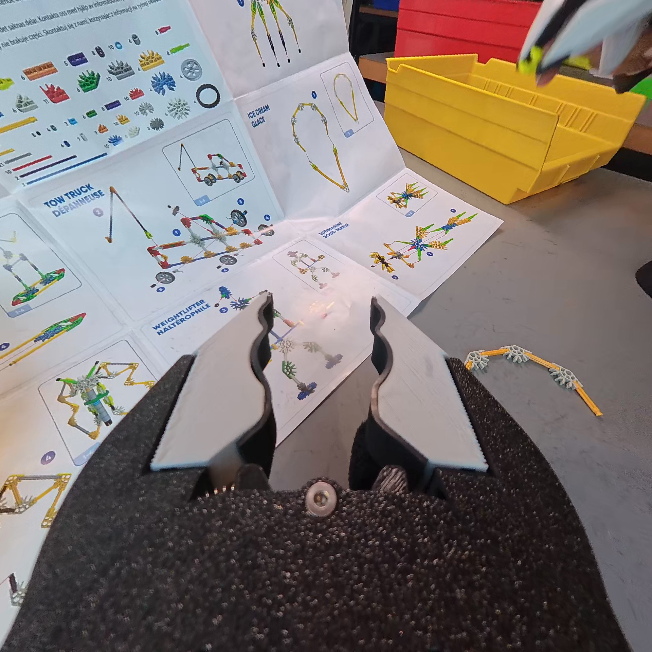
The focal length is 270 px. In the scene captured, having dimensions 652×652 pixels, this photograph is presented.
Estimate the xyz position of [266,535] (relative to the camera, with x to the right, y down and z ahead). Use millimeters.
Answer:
(-10, 36, 47)

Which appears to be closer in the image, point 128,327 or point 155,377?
point 155,377

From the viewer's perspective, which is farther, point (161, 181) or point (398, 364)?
point (161, 181)

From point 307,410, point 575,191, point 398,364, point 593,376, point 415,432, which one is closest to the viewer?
point 415,432

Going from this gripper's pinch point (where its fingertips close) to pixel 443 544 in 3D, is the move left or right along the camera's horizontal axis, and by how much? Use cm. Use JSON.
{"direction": "right", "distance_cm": 2.0}

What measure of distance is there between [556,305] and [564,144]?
1.171 ft

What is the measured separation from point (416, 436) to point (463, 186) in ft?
1.433

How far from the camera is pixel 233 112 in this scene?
0.248 meters

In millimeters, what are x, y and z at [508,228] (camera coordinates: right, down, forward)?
(221, -119, 332)

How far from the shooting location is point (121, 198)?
9.31 inches

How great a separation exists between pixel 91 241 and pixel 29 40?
0.409 ft

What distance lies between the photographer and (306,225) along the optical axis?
0.310 m

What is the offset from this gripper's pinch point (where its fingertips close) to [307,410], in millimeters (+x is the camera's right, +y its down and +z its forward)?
(-12, 71, 29)

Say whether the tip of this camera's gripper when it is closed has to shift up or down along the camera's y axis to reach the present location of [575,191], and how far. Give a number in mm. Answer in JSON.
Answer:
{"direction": "up", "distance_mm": 184}

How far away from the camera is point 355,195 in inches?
13.37

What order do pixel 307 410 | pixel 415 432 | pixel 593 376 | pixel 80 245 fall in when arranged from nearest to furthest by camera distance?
pixel 415 432
pixel 307 410
pixel 593 376
pixel 80 245

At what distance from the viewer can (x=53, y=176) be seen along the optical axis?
20.9 centimetres

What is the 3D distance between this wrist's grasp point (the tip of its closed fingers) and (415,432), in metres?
0.096

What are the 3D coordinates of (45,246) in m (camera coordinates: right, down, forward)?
(-0.226, -0.064, 0.221)

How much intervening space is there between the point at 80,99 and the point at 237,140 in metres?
0.112

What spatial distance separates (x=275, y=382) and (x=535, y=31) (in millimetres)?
278

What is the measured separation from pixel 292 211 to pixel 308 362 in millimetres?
195

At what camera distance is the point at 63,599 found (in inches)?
1.70

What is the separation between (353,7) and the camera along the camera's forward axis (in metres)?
1.703

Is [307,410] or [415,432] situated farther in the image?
[307,410]

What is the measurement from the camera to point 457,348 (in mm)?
219

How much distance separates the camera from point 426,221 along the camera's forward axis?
0.326 metres
